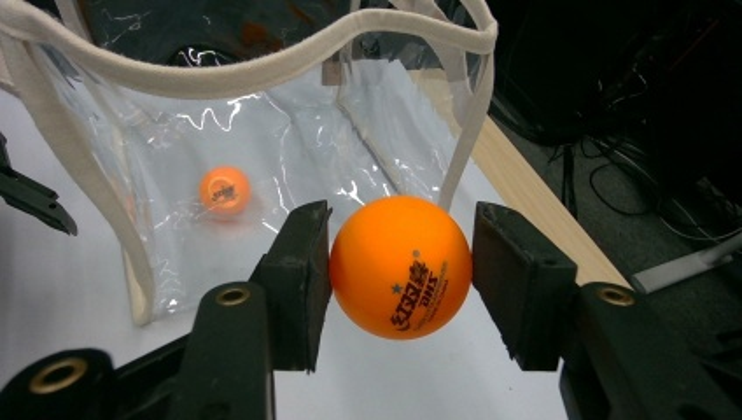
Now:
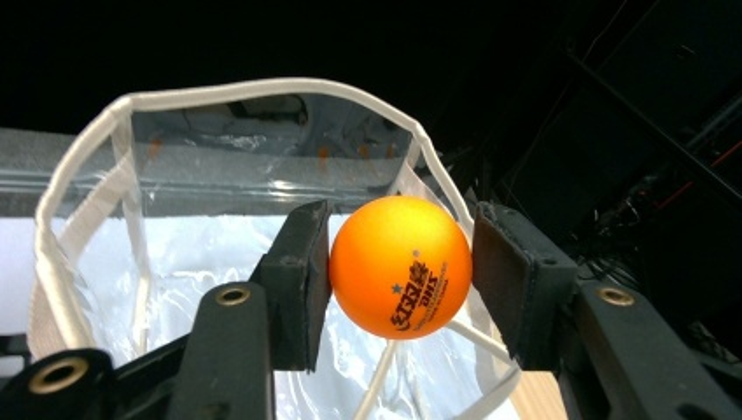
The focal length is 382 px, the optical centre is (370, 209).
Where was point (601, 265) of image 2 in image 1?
[608, 142]
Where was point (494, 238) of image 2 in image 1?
on the gripper
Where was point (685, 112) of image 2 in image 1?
out of view
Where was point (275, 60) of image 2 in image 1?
out of view
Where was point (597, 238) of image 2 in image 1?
[603, 114]
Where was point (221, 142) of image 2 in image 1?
out of view
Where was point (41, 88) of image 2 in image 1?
out of view
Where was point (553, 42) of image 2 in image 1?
out of view
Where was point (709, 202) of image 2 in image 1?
[723, 51]
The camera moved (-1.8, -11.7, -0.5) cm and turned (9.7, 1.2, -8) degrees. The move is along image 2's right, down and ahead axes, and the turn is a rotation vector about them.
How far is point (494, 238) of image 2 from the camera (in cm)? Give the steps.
In image 1: it moves with the camera, so can't triangulate
Depth ≈ 8.4 cm
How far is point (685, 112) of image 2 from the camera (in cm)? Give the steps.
In image 1: out of view, so can't triangulate
Depth ≈ 109.6 cm
